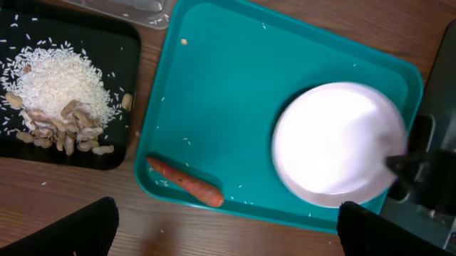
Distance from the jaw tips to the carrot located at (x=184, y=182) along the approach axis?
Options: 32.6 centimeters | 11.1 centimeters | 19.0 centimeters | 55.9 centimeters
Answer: 19.0 centimeters
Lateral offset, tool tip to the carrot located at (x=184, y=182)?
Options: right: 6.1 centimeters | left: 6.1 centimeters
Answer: left: 6.1 centimeters
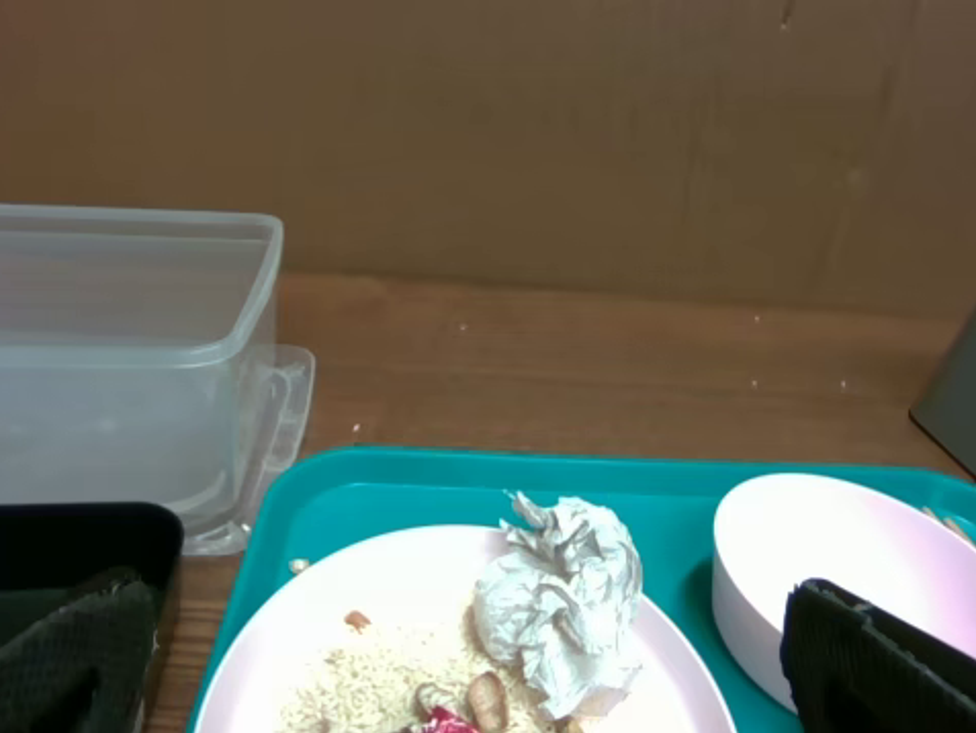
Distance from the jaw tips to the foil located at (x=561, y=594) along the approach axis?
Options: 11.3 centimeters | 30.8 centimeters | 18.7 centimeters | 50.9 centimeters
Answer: 11.3 centimeters
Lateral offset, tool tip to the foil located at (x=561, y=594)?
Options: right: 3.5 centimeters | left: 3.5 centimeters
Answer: right: 3.5 centimeters
